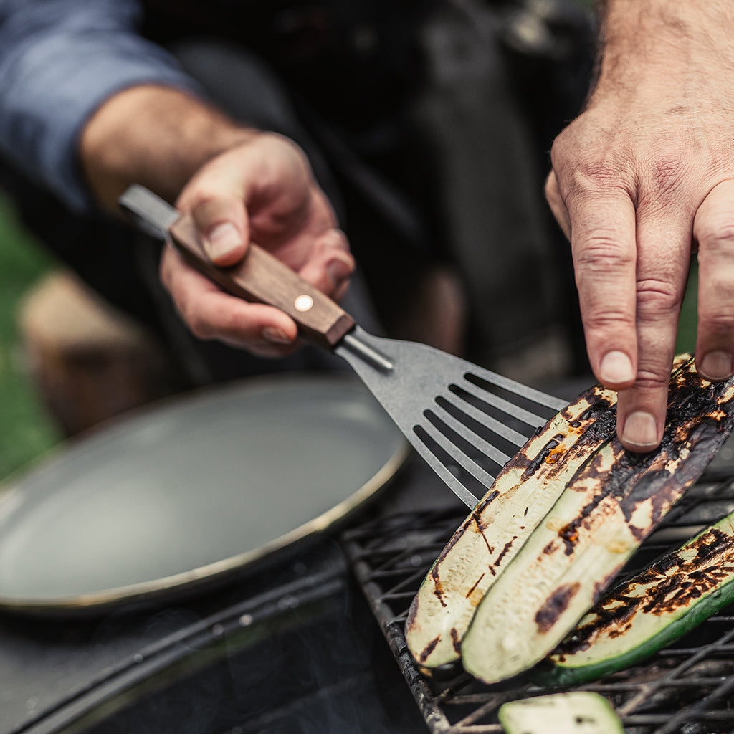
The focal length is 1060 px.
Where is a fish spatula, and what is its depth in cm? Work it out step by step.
Location: (391, 368)
Endpoints: (122, 196), (515, 449)
Span in the image = √((515 - 122)² + (449 - 196)²) = 467 px
Physical span ≈ 21.3 cm
Depth = focal length · physical span / span in the image = 1060 · 21.3 / 467 = 48.3 cm
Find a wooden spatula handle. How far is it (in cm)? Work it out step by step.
Location: (268, 286)
Endpoints: (170, 231), (348, 330)
Span in the image = √((348 - 170)² + (330 - 231)²) = 204 px
Physical span ≈ 9.9 cm
Depth = focal length · physical span / span in the image = 1060 · 9.9 / 204 = 51.4 cm
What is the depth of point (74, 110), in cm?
71.3
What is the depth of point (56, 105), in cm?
71.5
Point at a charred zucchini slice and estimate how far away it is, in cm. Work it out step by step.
Location: (502, 527)
Endpoints: (411, 652), (601, 388)
Span in the image = √((601 - 411)² + (652 - 388)²) = 325 px
Physical span ≈ 12.5 cm
Depth = focal length · physical span / span in the image = 1060 · 12.5 / 325 = 40.8 cm
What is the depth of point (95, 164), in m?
0.712
